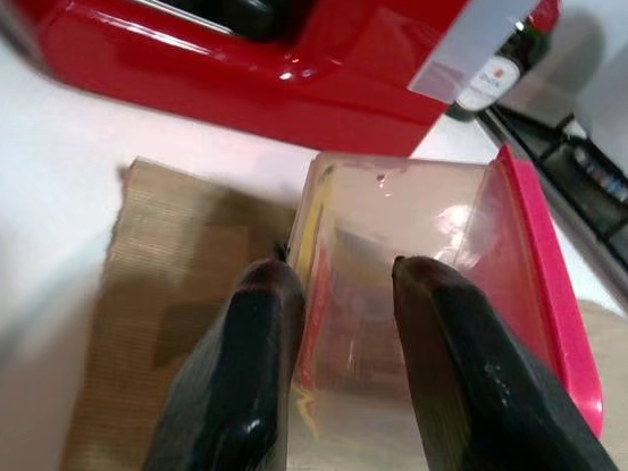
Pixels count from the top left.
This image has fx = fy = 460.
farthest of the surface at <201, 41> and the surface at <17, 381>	The surface at <201, 41>.
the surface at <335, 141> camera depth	26.1 centimetres.
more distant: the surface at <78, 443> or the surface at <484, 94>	The surface at <484, 94>.
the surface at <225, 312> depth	7.4 centimetres.
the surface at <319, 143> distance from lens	26.0 centimetres.
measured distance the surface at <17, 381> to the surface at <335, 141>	19.0 centimetres.
